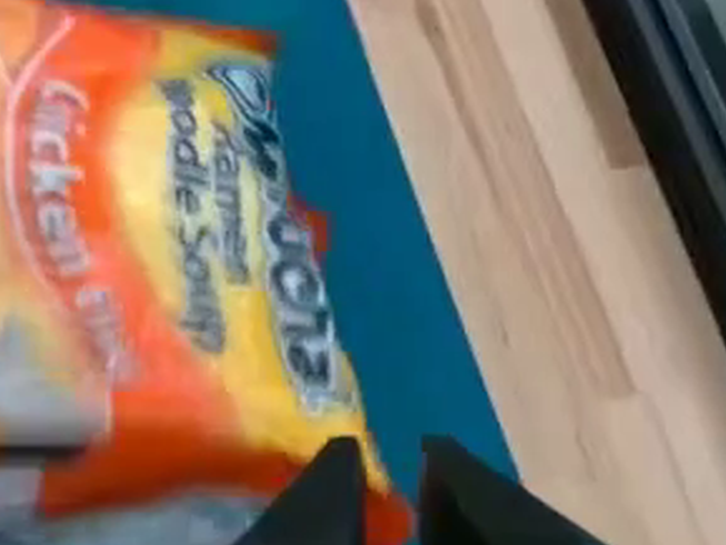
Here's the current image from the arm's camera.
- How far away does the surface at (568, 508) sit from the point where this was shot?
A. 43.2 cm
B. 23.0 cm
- B
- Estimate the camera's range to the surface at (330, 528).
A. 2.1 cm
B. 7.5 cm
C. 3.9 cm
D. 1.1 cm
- B
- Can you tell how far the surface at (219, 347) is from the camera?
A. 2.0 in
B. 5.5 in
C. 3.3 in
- B
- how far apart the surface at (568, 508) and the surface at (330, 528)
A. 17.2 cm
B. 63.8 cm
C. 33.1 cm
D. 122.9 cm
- A
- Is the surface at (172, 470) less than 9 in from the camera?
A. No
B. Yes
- B
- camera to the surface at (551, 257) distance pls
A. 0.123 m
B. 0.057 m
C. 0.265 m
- C
